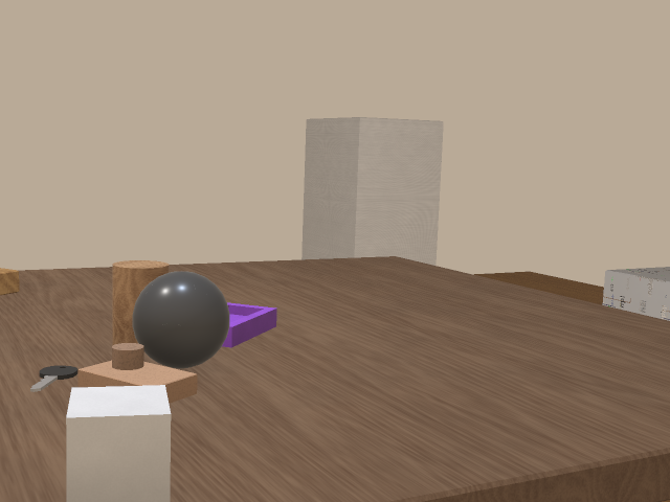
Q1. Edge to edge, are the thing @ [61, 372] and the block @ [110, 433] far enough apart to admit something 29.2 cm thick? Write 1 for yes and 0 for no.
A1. 0

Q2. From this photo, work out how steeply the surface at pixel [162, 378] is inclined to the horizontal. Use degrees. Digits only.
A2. 1

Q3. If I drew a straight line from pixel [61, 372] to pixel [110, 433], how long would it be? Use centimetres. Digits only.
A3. 21.3

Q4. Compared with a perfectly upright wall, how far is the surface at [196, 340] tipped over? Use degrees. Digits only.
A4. 13

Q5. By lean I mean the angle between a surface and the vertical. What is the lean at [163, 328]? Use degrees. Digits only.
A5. 0

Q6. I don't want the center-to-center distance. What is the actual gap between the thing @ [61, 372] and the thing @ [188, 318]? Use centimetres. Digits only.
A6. 4.3

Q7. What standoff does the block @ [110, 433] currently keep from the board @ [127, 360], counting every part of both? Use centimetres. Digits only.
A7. 9.3

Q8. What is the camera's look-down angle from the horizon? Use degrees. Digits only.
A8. 7

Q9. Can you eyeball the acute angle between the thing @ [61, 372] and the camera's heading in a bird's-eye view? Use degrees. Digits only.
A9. 3

